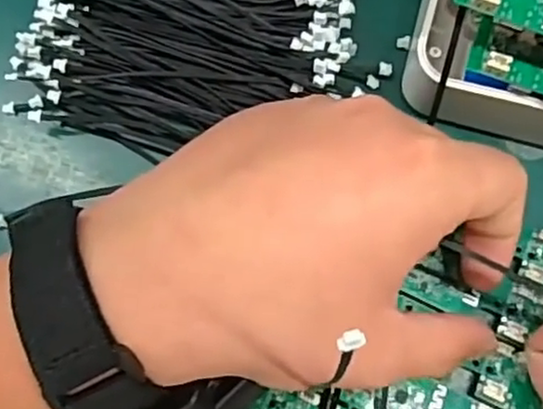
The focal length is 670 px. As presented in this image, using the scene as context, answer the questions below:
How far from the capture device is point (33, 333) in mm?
183

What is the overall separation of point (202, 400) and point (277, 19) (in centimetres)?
16.2

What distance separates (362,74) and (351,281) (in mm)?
130

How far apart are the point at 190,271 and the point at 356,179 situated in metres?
0.06

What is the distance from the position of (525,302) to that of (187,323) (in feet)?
0.49

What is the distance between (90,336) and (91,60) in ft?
0.49

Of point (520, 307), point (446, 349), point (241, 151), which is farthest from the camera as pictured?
point (520, 307)

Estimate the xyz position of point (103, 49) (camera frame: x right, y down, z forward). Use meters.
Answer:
(-0.074, -0.068, 0.287)

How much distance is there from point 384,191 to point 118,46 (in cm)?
14.8

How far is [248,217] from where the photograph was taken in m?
0.20

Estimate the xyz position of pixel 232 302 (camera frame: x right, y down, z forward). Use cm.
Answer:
(-1.1, 2.7, 19.1)

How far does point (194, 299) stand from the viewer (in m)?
0.19

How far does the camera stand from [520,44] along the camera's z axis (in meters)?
0.25

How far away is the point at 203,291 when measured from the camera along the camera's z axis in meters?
0.19

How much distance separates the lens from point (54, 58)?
28.7 cm

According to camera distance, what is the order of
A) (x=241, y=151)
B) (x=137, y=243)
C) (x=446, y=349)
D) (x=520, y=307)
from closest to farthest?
(x=137, y=243), (x=241, y=151), (x=446, y=349), (x=520, y=307)

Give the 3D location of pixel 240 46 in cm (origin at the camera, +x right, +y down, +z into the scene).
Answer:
(-1.3, -6.9, 28.9)

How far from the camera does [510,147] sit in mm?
300

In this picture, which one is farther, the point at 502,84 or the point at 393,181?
the point at 502,84

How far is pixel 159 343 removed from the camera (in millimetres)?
189

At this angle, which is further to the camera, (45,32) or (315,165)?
(45,32)

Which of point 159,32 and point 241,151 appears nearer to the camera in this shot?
point 241,151

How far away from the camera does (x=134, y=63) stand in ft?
0.95
